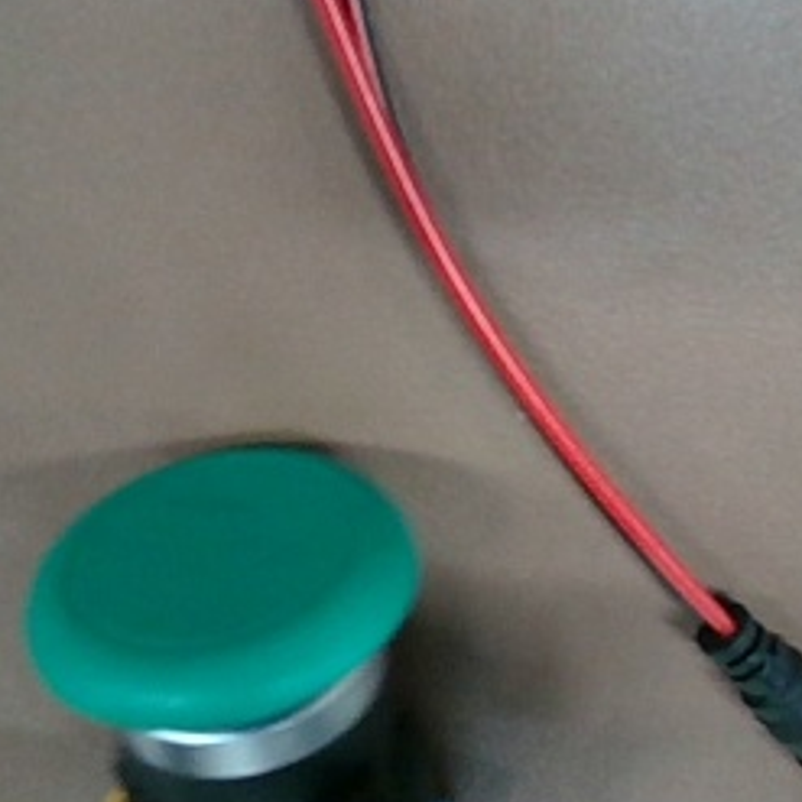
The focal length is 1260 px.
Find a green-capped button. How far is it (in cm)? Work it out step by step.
Position in the image: (228, 586)
Edge pixels: (44, 680), (395, 504)
Size in pixels = √((395 − 44)² + (680 − 504)²) = 393 px
Actual size ≈ 3.9 cm
Distance from the camera = focal length × actual size ÷ size in pixels = 1260 × 3.9 ÷ 393 = 12.5 cm
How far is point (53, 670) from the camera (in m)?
0.119
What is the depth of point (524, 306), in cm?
13.2
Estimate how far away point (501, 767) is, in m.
0.164
